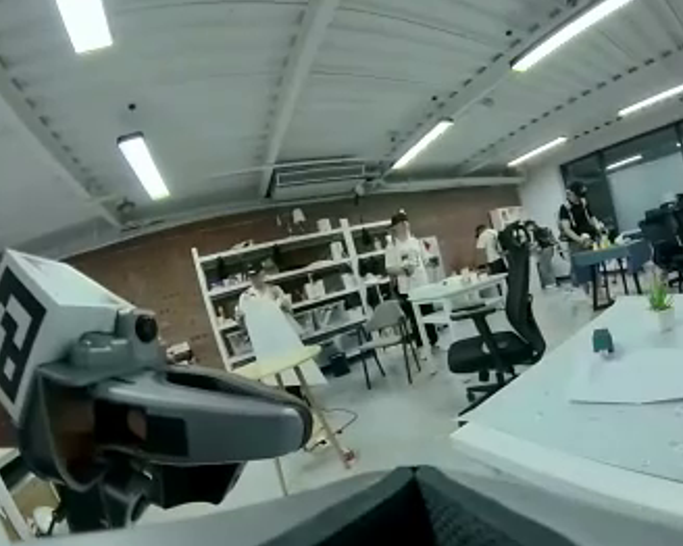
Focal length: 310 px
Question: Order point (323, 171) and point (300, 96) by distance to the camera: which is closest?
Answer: point (300, 96)

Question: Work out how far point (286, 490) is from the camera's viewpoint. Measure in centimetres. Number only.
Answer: 157

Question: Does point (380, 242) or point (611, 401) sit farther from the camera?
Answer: point (380, 242)

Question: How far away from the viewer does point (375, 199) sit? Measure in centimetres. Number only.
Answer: 507

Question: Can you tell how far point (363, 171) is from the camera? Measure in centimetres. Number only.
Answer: 455

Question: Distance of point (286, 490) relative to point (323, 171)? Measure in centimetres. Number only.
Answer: 384

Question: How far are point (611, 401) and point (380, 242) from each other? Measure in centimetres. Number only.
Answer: 441

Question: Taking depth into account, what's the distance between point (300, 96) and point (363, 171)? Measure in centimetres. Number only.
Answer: 179

